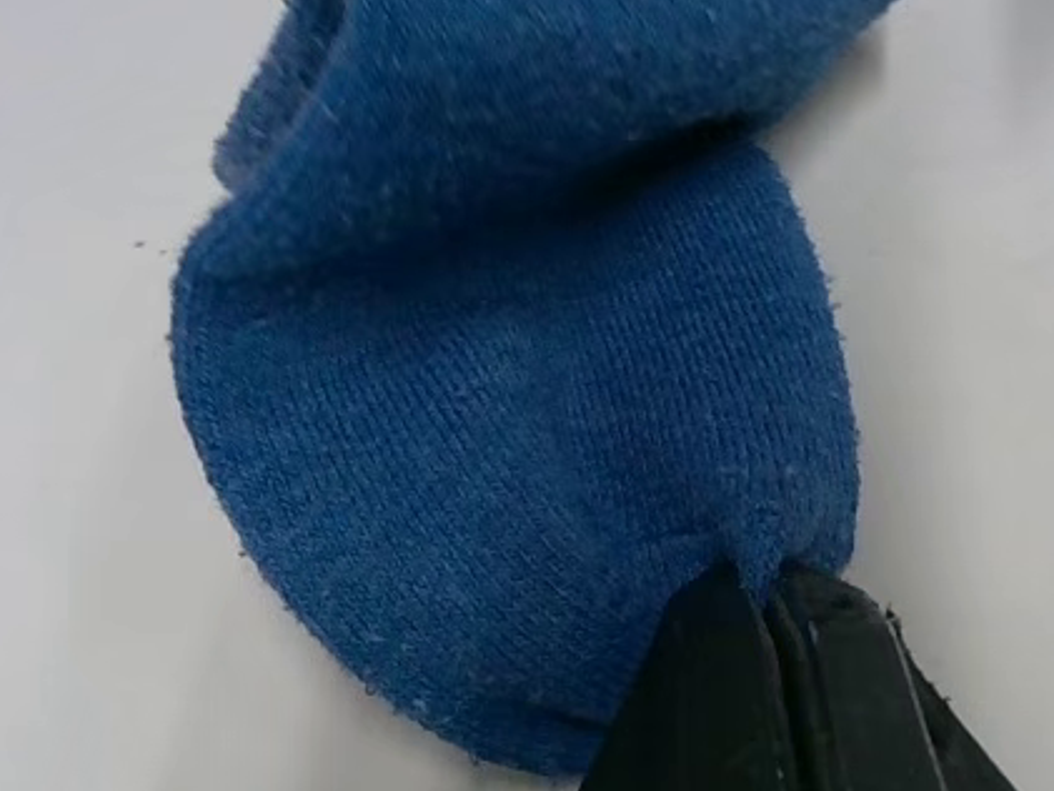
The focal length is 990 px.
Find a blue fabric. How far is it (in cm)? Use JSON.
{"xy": [509, 369], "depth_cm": 10.4}
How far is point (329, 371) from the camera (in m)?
0.098
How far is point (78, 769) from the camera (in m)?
0.118
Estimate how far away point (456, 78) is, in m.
0.083
